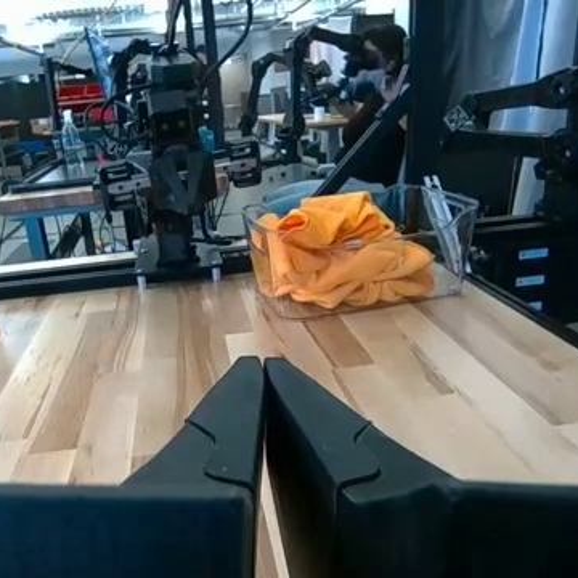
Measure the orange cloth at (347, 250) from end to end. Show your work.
Physical span ≈ 17.5 cm
Endpoints: (266, 260), (413, 242)
Span in pixels = √((413 - 266)² + (260 - 242)²) = 148 px
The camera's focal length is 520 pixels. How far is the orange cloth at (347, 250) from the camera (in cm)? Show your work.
Distance from the camera = focal length × physical span / span in pixels = 520 × 17.5 / 148 = 61.5 cm
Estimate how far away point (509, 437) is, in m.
0.370
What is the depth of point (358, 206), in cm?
60.2
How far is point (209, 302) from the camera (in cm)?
66.9
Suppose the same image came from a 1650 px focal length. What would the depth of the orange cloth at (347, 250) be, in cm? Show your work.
Distance from the camera = focal length × physical span / span in pixels = 1650 × 17.5 / 148 = 195.1 cm
